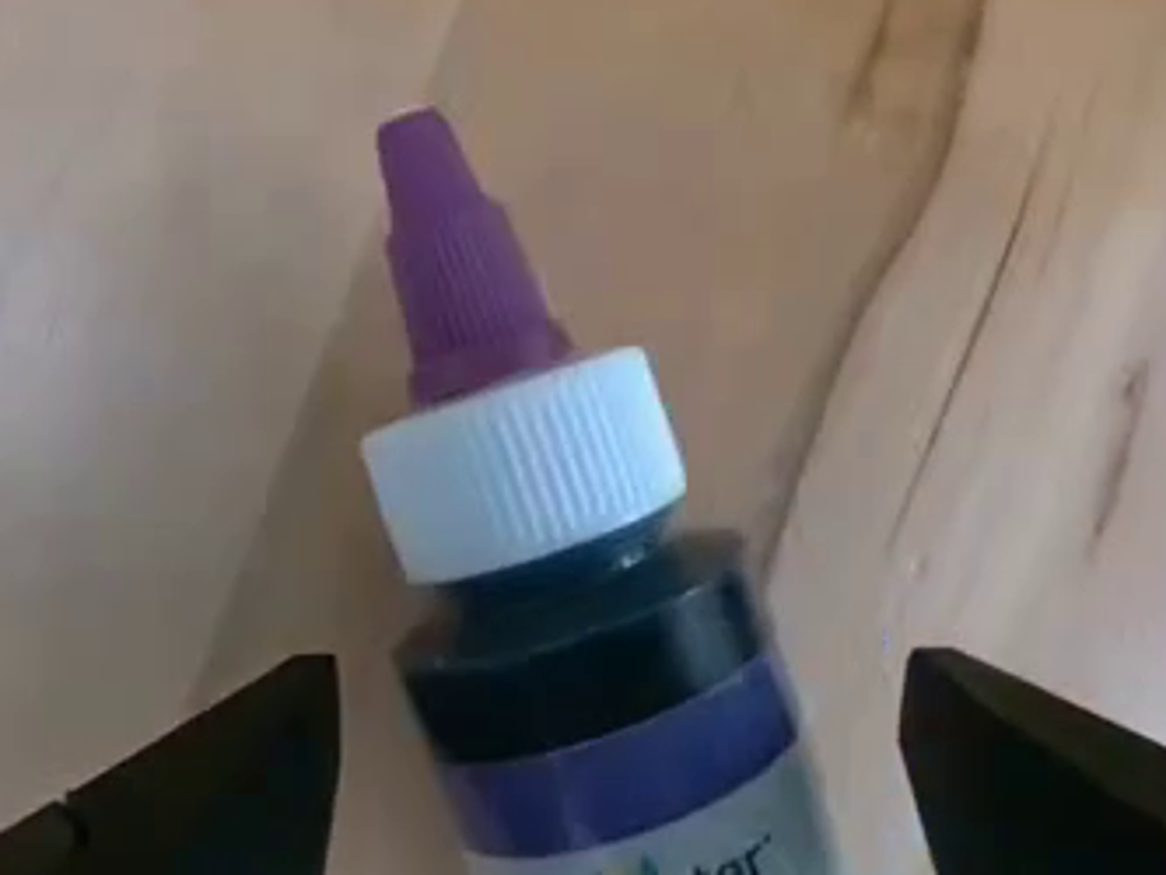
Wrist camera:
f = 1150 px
Estimate the true distance between the small dark bottle at (590, 670) and the white cap at (533, 463). Close to 0.017 m.
The white cap: how wide? I'd put it at 0.014 m.
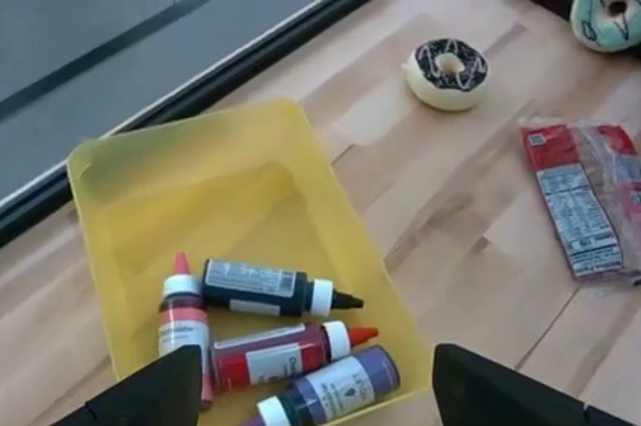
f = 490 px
Estimate the true distance between the white cap at (274, 416) and the chocolate donut at (445, 67). Close to 0.379 m.
The chocolate donut at (445, 67): how wide? I'd put it at 0.079 m.
